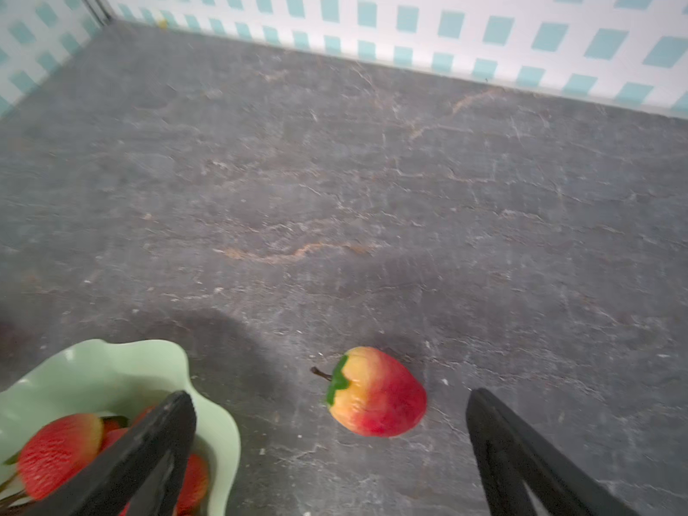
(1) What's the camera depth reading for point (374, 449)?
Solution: About 23.6 cm from the camera.
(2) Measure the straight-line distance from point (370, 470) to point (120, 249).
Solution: The distance is about 34.2 cm.
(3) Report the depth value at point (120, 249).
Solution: Maybe 32.7 cm.
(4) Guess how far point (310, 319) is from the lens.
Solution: Maybe 28.1 cm.
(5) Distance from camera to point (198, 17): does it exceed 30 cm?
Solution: yes
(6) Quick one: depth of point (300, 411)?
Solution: It's roughly 24.9 cm from the lens.
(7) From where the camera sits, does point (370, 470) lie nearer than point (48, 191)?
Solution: yes
